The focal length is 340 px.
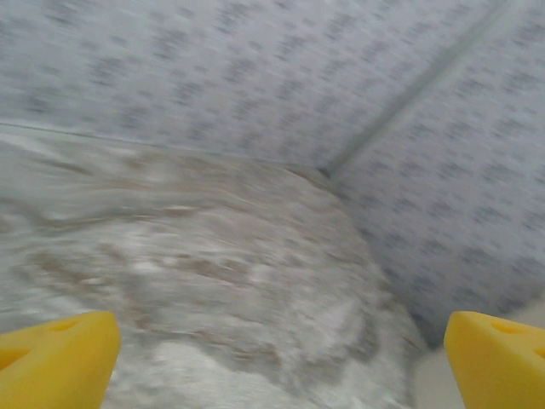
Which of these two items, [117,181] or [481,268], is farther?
[481,268]

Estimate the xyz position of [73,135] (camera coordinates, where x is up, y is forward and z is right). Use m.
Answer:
(0.095, 0.455, -0.279)

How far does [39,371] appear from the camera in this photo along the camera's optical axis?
0.213ft

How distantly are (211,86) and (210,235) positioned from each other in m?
0.229

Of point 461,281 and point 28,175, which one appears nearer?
point 28,175

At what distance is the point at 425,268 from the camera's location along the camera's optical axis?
75.5cm

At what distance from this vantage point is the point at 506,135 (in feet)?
2.129

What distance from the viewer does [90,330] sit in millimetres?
81

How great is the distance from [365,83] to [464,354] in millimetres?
674

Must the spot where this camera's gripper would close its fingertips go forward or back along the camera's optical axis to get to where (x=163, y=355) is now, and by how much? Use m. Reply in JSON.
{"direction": "forward", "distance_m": 0.261}

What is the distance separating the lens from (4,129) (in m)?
0.397

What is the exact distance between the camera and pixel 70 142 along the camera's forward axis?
443 millimetres

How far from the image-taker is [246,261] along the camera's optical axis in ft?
1.677

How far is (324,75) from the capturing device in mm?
605

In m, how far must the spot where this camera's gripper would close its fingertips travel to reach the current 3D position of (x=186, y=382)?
0.316

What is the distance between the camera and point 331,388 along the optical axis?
464 millimetres

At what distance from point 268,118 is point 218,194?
0.606 feet

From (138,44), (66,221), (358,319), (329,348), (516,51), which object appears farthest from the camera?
(516,51)

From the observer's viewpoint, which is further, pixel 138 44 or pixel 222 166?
pixel 222 166

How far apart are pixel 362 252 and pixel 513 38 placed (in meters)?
0.515

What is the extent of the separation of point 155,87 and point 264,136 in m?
0.255

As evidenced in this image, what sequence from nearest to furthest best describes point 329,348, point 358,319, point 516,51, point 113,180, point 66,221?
point 66,221 → point 113,180 → point 329,348 → point 358,319 → point 516,51

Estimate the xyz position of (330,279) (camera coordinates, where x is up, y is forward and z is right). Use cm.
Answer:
(-13.6, 61.4, 9.9)

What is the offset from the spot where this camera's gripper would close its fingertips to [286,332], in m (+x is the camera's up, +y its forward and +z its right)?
(-0.147, 0.382, 0.013)

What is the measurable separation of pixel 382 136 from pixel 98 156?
633mm

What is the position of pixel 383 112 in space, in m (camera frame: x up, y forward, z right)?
(0.219, 0.791, 0.254)

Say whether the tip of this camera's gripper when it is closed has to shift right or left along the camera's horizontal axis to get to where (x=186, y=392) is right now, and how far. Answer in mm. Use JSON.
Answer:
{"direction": "left", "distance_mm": 95}
